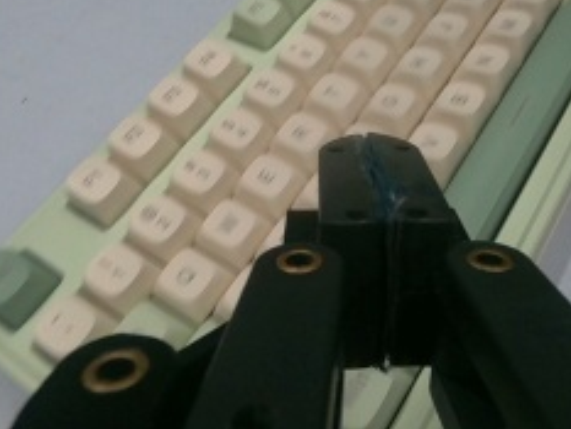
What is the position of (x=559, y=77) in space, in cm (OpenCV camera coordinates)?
(8.6, -4.3, 15.8)

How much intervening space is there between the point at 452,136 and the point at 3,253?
13.4 cm

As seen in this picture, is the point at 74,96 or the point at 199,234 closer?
the point at 199,234

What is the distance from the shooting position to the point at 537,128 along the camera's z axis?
0.151 metres

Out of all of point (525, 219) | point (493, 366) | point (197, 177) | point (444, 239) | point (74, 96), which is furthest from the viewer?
point (74, 96)

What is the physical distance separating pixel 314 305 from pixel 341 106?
0.114 m

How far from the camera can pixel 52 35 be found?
29.2cm

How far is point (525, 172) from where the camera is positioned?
150 mm

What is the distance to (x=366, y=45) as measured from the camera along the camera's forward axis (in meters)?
0.182

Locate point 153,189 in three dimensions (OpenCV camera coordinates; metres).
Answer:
(-0.041, -0.008, 0.173)

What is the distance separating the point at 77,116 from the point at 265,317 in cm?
21.3

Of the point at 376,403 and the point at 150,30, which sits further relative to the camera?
the point at 150,30

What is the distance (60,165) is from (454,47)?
0.548 ft

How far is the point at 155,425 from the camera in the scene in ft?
0.182

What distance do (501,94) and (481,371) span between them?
0.127 m

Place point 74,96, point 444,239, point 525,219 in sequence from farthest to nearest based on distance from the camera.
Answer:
point 74,96, point 525,219, point 444,239

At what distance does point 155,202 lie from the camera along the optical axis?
0.162 metres

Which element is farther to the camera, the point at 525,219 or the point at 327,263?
the point at 525,219

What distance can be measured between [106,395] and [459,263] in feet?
0.155

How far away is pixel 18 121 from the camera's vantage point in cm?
25.9

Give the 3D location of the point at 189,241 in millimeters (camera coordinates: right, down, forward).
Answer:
(-27, 8, 159)

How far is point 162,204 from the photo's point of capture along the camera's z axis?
16.1 centimetres

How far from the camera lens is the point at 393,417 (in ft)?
0.410
